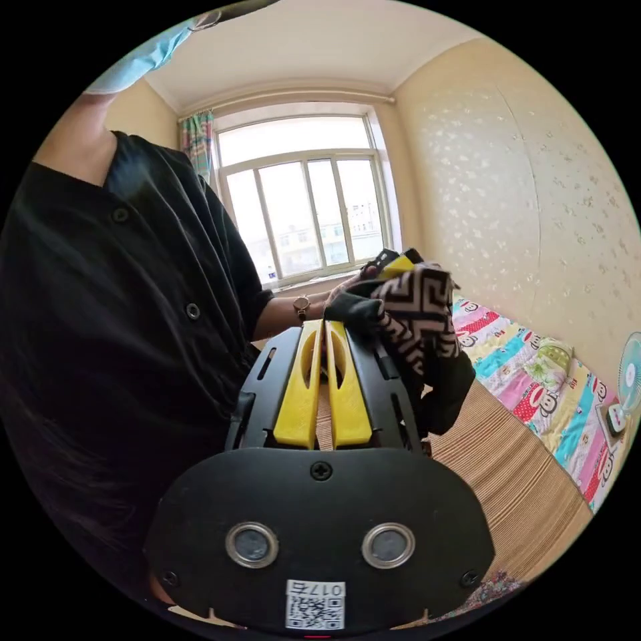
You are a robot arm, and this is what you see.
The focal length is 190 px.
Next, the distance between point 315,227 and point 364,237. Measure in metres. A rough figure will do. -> Approximately 0.7 m.
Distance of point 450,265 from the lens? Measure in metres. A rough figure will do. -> Approximately 1.7 m.
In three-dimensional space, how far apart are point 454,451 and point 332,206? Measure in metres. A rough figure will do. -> Approximately 2.4 m.
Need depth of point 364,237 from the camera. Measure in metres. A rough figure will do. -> Approximately 2.2 m.
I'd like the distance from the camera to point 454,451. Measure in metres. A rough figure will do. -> Approximately 0.5 m.
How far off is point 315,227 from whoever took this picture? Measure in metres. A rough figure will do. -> Approximately 1.9 m.
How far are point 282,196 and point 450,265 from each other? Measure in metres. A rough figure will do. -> Approximately 2.0 m.
